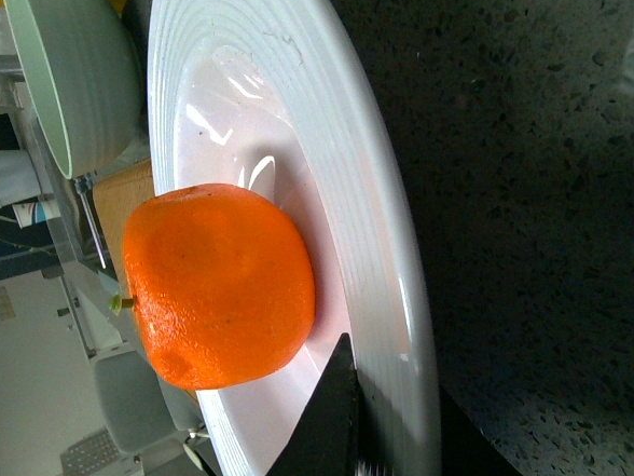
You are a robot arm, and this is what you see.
The photo places the spot at 574,196 at a depth of 8 centimetres.
In the comparison between the spot at 271,139 and the spot at 418,381, the closer to the camera is the spot at 418,381.
The spot at 350,35 appears at a camera distance of 12 centimetres.
Between the spot at 346,340 and the spot at 574,196, the distance is 6 centimetres.
